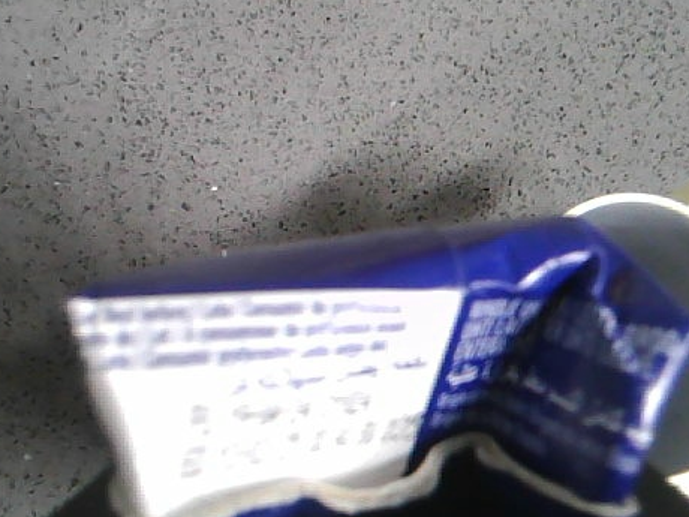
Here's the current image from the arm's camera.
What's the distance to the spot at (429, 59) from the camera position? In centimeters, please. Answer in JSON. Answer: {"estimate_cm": 33.0}
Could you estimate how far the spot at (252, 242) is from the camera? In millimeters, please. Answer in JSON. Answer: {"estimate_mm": 296}
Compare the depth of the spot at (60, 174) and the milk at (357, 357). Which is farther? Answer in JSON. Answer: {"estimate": "spot at (60, 174)"}
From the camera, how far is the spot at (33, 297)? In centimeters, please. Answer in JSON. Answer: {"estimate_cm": 27.6}
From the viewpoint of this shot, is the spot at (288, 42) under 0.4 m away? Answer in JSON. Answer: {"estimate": true}
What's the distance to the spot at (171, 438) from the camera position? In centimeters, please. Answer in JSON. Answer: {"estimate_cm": 6.4}
